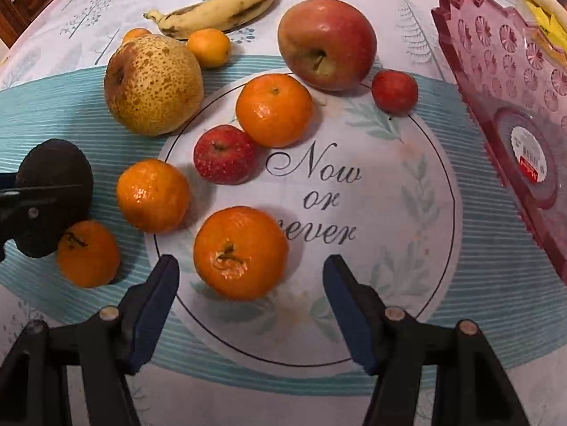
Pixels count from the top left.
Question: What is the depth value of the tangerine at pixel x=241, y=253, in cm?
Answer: It's 11.3 cm away.

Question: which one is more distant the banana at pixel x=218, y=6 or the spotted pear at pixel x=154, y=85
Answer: The banana is deeper.

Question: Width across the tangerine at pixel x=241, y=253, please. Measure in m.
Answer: I'd put it at 0.044 m.

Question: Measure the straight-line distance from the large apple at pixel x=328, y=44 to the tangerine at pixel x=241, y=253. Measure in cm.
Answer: Roughly 12.4 cm in a straight line.

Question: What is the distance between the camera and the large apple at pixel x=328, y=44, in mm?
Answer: Roughly 140 mm.

